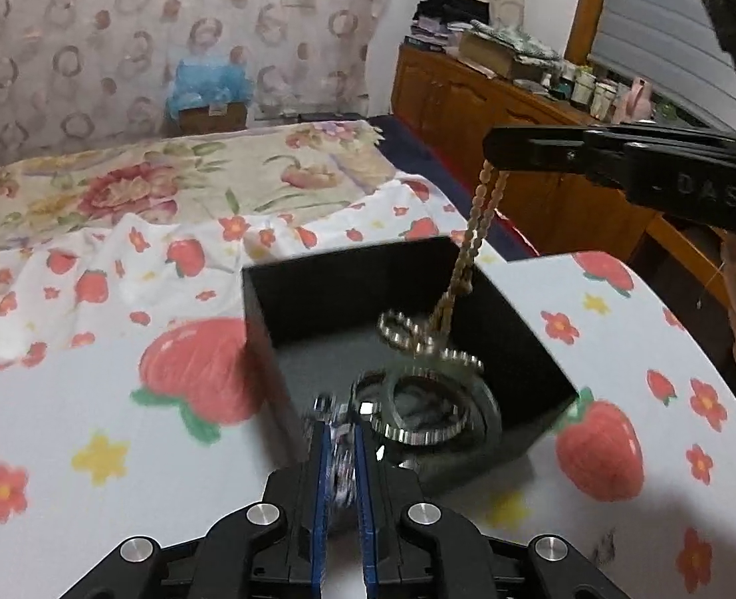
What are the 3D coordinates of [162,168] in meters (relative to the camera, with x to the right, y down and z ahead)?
(-0.535, -0.359, 0.947)

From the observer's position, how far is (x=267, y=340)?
16.6cm

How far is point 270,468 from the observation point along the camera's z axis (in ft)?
0.599

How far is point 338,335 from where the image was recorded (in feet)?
0.823

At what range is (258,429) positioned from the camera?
0.644 feet

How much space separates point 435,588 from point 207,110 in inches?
71.56

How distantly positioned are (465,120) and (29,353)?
1777 millimetres

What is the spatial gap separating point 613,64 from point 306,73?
4.731 ft

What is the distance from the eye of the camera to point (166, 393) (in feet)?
0.657

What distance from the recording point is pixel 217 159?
1.014 meters

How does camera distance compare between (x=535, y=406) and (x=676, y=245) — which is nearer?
(x=535, y=406)

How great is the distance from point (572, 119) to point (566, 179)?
8.71 inches

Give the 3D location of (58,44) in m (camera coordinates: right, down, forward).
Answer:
(-1.263, -1.123, 1.097)

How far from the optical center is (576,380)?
0.850 feet

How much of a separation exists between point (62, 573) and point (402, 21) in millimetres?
2356

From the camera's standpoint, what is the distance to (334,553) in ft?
0.516

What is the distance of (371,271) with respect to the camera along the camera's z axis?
0.235 m

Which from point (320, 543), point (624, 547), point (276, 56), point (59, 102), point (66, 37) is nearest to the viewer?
point (320, 543)

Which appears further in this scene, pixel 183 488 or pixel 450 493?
pixel 450 493

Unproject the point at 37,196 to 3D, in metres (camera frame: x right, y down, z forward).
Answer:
(-0.845, -0.291, 0.780)

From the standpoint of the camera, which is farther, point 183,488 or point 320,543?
point 183,488

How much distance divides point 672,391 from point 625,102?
1.415 m

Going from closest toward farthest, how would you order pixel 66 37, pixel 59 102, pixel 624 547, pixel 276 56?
pixel 624 547, pixel 66 37, pixel 59 102, pixel 276 56
